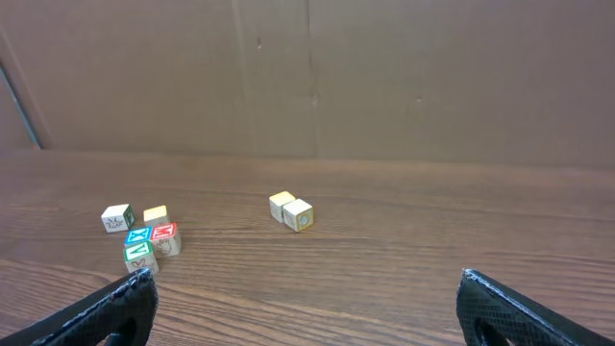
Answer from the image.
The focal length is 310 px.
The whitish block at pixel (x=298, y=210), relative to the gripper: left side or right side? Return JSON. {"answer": "left"}
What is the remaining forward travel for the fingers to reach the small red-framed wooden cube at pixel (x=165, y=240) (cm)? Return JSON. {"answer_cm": 25}
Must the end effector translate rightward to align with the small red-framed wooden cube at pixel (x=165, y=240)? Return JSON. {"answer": false}
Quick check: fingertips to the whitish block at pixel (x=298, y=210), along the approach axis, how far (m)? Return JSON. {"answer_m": 0.29}
